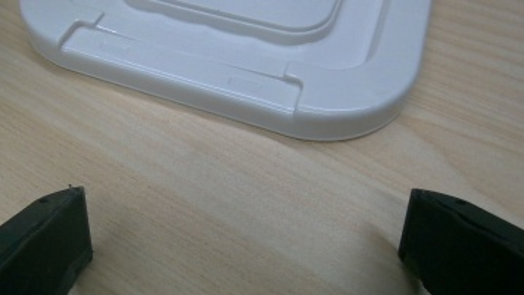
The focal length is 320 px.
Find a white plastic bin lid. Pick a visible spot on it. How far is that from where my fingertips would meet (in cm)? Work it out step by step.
Where the fingertips would meet: pixel (241, 195), depth ≈ 11.2 cm
White plastic bin lid: pixel (299, 67), depth ≈ 11.4 cm
Forward = object depth - fingertip depth = 11.4 - 11.2 = 0.2 cm
Right of the fingertips ≈ 2.1 cm
Down from the fingertips ≈ -4.6 cm
Total distance = √(forward² + right² + down²) = √(0.2² + 2.1² + (-4.6)²) = 5.1 cm
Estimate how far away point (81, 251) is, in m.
0.078
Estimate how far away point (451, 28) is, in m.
0.142
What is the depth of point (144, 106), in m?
0.122
